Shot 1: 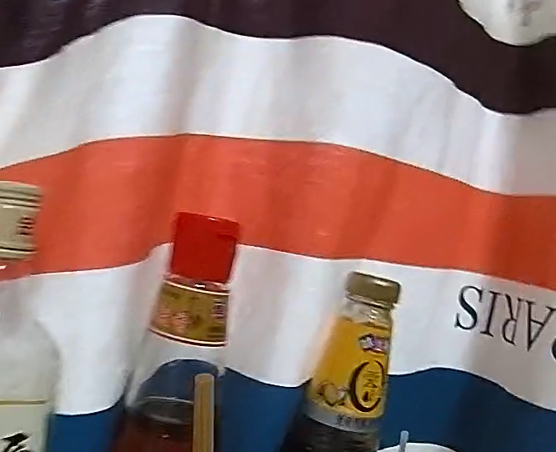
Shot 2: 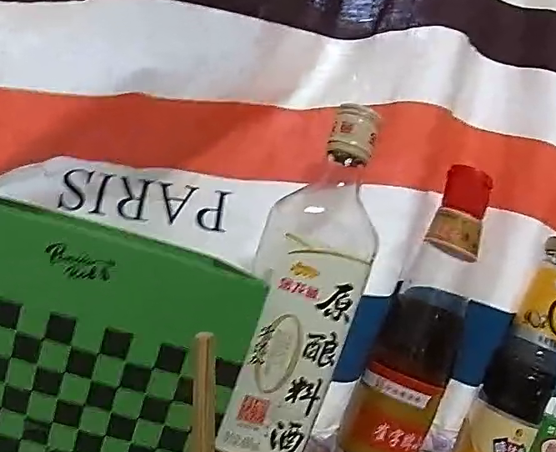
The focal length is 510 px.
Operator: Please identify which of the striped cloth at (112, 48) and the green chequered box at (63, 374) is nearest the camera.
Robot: green chequered box
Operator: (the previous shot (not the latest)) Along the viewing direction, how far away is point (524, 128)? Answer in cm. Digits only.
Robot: 36.6
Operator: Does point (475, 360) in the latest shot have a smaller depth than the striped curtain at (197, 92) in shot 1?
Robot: nope
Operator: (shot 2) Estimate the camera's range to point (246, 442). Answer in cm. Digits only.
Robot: 29.5
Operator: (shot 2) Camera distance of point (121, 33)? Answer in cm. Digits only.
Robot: 27.8
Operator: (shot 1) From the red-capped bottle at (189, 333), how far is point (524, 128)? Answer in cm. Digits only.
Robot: 29.9
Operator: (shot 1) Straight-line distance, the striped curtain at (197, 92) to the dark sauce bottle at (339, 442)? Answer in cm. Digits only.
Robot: 21.5
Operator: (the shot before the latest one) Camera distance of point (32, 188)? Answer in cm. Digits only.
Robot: 21.2
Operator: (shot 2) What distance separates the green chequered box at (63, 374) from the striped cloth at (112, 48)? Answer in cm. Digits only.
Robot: 18.7
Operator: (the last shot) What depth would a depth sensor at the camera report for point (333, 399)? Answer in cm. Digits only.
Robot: 35.5
